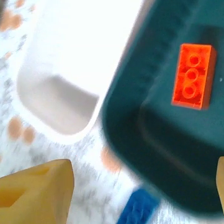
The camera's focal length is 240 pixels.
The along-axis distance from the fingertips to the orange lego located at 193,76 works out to 6.3 inches.
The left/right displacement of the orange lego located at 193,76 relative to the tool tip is 2.1 inches right.
